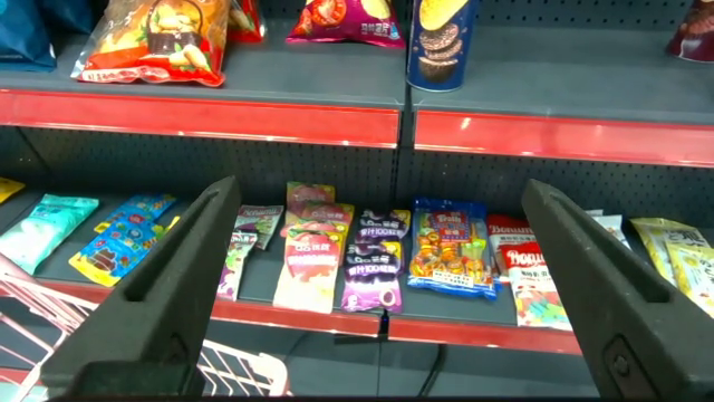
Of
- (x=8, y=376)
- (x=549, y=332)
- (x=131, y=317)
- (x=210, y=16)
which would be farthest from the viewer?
(x=8, y=376)

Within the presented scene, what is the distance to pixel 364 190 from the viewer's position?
0.830 meters

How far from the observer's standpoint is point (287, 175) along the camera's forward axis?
32.42 inches

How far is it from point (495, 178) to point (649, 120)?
42.9 centimetres

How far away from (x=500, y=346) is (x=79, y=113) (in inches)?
28.37

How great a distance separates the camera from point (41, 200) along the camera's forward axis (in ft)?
2.725

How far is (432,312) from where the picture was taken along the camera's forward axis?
0.646 m

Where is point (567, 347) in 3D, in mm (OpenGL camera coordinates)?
(368, -250, -639)

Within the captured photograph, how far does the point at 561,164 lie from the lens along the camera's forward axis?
739 mm

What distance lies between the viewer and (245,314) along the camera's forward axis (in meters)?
0.662

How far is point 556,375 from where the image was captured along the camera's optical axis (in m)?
0.958

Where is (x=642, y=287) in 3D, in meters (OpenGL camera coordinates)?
(0.066, -0.019, -0.084)

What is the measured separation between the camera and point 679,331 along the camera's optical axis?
0.233 feet

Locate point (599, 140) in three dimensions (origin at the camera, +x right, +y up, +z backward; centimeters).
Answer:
(23.8, 6.6, -35.7)

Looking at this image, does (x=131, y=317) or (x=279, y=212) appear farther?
(x=279, y=212)

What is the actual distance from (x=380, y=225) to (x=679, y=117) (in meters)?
0.517

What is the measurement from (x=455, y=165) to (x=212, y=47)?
0.519m

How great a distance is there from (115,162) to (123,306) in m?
0.938

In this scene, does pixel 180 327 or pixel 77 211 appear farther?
pixel 77 211

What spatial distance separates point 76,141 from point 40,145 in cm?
9.7

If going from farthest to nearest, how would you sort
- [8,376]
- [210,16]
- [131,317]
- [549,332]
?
1. [8,376]
2. [549,332]
3. [210,16]
4. [131,317]

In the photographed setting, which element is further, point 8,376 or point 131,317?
point 8,376

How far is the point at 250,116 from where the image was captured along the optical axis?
387mm
